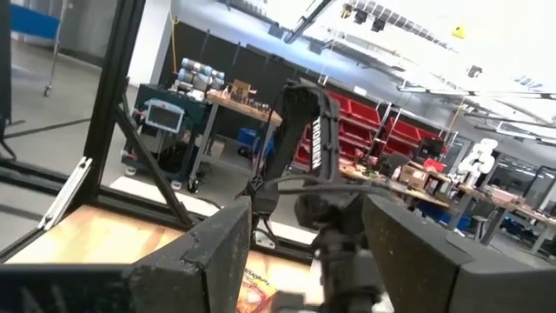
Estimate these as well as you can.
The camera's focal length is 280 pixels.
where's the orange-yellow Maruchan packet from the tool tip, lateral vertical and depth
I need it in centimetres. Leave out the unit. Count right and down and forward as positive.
-4.9, 33.6, 28.2
